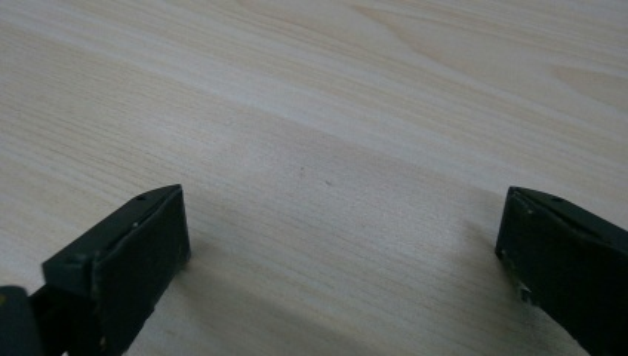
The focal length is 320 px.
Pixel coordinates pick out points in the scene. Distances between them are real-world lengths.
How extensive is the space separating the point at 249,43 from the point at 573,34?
14.4cm

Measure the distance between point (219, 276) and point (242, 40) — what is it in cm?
9.9

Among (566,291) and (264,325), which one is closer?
(566,291)

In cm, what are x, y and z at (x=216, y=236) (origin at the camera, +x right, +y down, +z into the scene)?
(-3.0, 1.8, 10.1)

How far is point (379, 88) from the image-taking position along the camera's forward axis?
0.420ft

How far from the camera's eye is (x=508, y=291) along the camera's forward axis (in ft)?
0.311

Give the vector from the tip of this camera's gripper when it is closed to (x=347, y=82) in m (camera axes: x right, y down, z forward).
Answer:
(0.005, -0.045, 0.017)

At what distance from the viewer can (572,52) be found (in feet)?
0.453

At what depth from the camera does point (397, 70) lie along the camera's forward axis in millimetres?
132

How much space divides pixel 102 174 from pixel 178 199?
4.8 cm

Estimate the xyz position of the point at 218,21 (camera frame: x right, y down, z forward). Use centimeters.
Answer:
(-4.3, -7.1, 14.5)

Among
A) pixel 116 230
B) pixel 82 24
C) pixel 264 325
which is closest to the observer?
pixel 116 230

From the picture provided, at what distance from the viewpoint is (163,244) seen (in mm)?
74

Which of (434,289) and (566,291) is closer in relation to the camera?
(566,291)

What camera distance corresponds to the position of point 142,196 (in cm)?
7.7

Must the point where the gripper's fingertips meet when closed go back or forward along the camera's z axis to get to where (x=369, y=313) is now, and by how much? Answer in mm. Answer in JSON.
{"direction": "back", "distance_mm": 21}

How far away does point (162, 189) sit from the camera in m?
0.081

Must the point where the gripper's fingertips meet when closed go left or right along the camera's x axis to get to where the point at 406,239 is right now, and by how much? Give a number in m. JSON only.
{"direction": "right", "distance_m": 0.020}

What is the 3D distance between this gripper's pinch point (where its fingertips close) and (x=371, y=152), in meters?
0.020

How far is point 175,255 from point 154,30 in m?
0.111

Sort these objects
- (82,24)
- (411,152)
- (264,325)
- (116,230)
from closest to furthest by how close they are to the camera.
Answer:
1. (116,230)
2. (264,325)
3. (411,152)
4. (82,24)

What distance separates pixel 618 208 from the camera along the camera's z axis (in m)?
0.107

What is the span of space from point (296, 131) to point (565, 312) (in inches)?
3.56

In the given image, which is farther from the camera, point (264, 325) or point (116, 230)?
point (264, 325)

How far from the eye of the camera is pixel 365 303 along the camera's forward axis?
92 millimetres

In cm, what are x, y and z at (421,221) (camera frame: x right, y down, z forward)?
(3.5, 1.4, 10.4)
